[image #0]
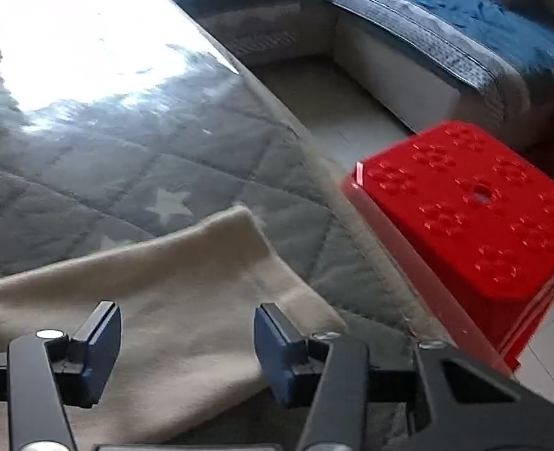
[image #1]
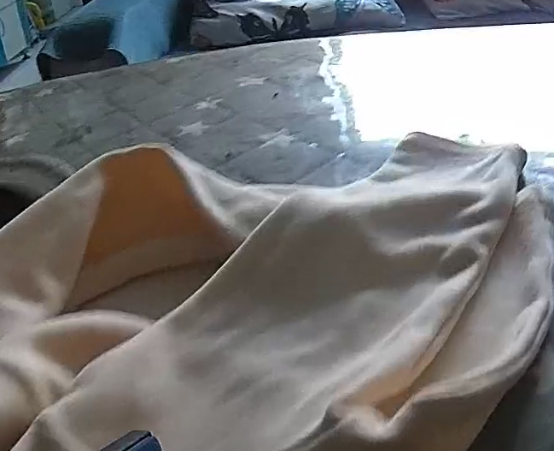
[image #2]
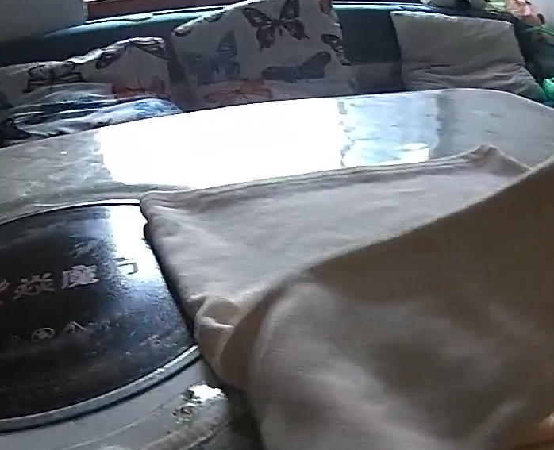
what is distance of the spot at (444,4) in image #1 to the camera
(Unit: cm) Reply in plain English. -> It's 168.3 centimeters away.
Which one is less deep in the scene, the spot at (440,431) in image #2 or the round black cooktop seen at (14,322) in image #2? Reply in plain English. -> Going with the spot at (440,431) in image #2.
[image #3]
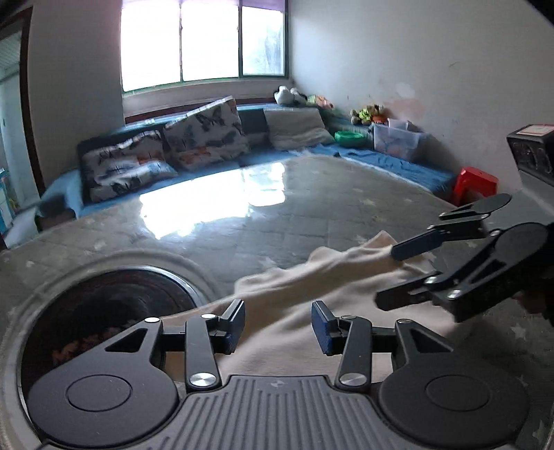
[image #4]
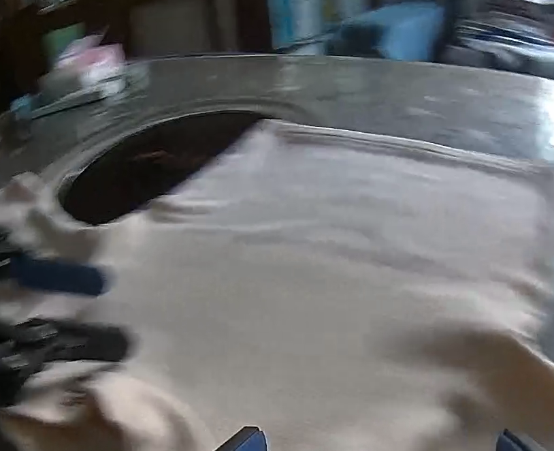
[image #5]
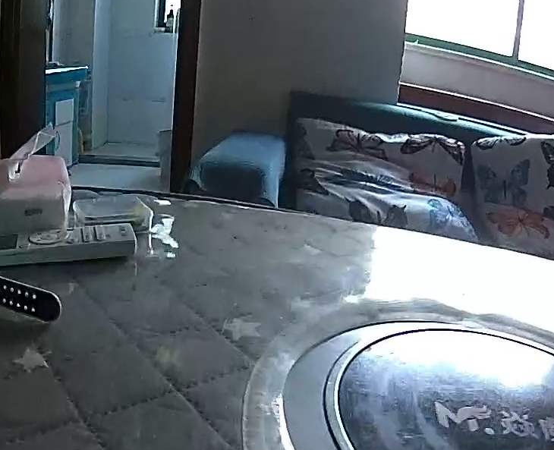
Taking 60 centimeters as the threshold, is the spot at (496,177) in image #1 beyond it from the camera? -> no
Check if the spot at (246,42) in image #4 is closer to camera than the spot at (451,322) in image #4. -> no
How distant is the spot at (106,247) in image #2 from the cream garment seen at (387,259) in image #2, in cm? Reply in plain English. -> I get 19.0 centimeters.
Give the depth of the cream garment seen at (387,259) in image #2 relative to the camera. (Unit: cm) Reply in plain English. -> I'd estimate 19.9 centimeters.
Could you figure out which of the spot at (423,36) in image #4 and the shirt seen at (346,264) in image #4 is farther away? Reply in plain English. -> The spot at (423,36) in image #4 is the farther one.
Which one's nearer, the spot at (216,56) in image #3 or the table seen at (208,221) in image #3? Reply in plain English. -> The table seen at (208,221) in image #3, it seems.
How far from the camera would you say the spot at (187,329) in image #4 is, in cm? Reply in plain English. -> Somewhere near 25.5 centimeters.
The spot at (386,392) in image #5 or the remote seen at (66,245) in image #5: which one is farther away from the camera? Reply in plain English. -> That's the remote seen at (66,245) in image #5.
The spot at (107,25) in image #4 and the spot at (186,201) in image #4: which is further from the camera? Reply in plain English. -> The spot at (107,25) in image #4 is further.
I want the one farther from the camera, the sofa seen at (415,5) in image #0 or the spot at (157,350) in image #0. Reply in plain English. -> That's the sofa seen at (415,5) in image #0.
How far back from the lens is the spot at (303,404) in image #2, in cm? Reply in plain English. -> 16.5 centimeters from the camera.
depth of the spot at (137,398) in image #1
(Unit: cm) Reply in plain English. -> It's roughly 22.2 centimeters from the lens.
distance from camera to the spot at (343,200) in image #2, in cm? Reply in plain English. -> 37.7 centimeters.
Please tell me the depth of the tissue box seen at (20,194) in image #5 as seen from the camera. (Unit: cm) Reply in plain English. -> 40.1 centimeters, roughly.
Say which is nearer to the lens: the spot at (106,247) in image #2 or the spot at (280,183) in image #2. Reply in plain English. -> The closer one is the spot at (106,247) in image #2.
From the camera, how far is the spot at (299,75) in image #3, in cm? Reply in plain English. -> Roughly 248.6 centimeters from the viewpoint.
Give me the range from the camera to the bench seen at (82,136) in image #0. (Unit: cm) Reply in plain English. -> Estimated at 26.4 centimeters.
